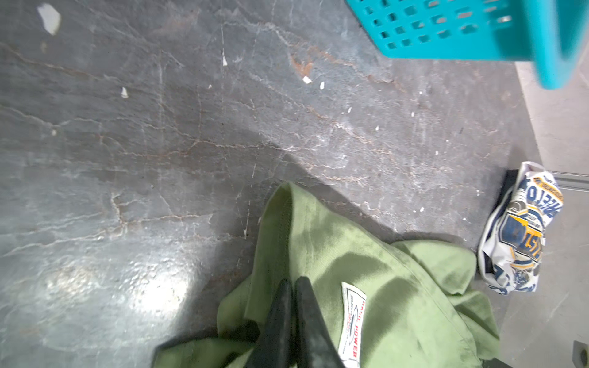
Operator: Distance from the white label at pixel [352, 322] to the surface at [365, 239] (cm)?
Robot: 6.1 cm
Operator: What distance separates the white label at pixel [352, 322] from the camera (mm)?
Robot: 148 mm
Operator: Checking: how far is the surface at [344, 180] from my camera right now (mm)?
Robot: 185 mm
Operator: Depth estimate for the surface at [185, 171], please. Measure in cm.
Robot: 12.0 cm
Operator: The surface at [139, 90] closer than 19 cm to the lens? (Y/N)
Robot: Y
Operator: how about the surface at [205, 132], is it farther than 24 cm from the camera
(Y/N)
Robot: N
